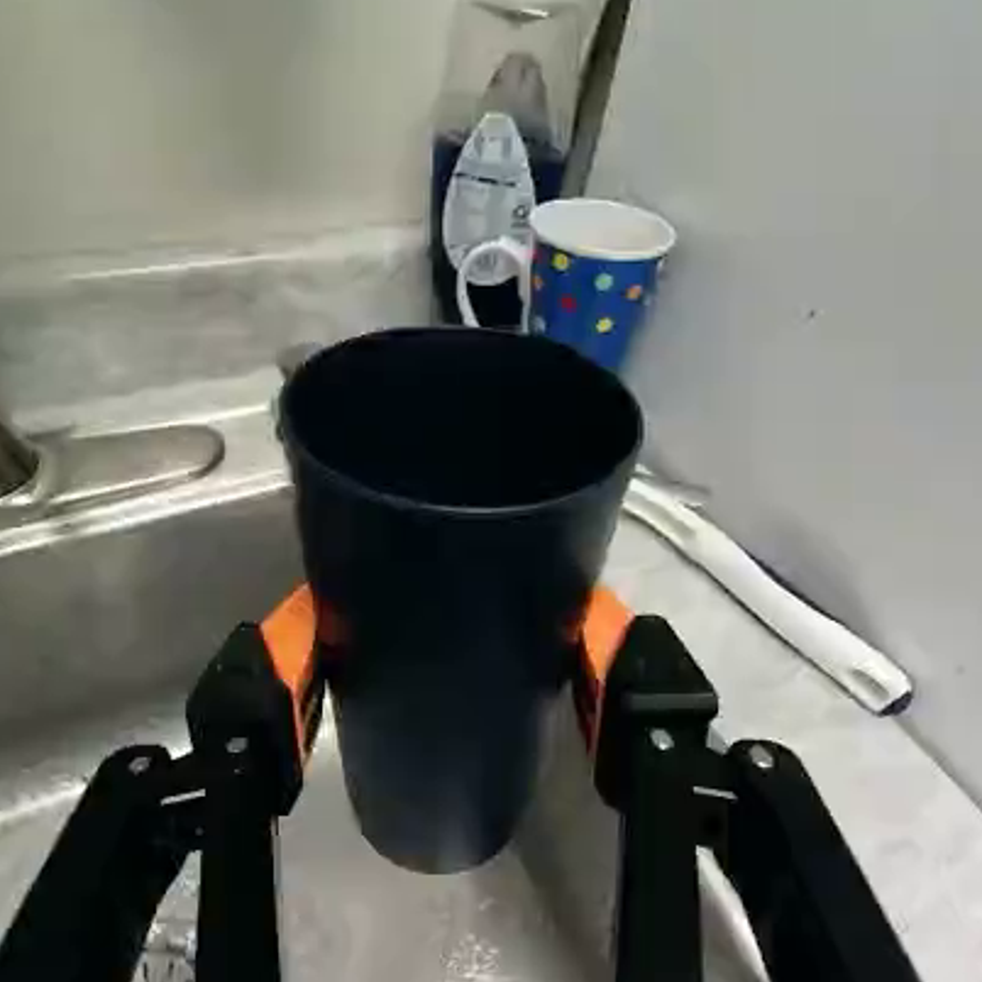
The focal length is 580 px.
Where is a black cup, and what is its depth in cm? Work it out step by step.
Pixel: (460, 458)
Endpoints: (444, 330), (527, 792)
Apparent size = √((527 - 444)² + (792 - 330)²) = 469 px
Physical size ≈ 14.1 cm
Distance = focal length · physical size / apparent size = 580 · 14.1 / 469 = 17.4 cm
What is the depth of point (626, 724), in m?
0.13
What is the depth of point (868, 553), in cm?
28.9
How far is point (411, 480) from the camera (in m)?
0.18
